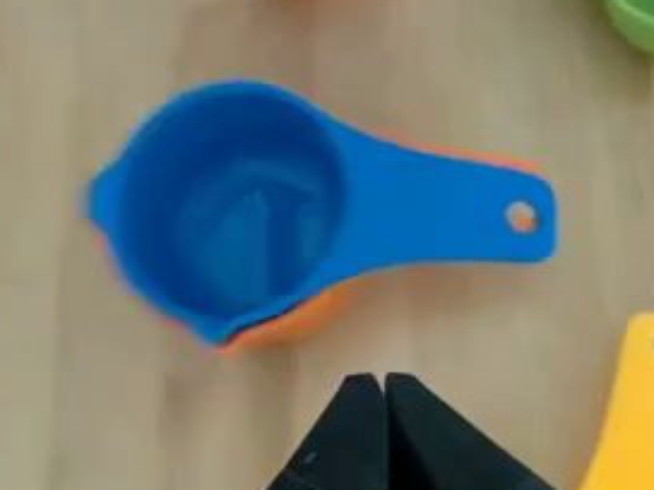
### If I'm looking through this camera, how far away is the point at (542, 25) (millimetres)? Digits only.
306

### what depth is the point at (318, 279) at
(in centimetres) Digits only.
23.5

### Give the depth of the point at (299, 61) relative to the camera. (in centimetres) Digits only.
31.8

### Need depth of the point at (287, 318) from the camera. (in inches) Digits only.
9.5

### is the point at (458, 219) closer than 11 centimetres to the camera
no

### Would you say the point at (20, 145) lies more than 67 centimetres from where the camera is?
no

